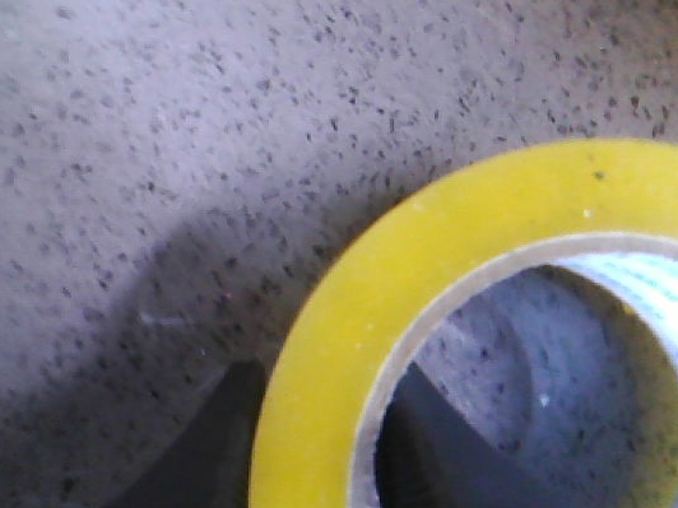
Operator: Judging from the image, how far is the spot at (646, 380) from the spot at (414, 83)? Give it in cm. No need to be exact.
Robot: I get 8 centimetres.
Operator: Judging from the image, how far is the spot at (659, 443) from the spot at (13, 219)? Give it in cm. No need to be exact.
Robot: I get 14 centimetres.
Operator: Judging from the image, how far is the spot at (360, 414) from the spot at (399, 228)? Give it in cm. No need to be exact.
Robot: I get 3 centimetres.
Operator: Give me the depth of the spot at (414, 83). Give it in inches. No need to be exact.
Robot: Roughly 6 inches.
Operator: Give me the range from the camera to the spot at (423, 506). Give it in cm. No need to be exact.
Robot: Estimated at 8 centimetres.
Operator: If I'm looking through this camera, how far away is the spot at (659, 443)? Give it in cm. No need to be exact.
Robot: It's about 13 centimetres away.
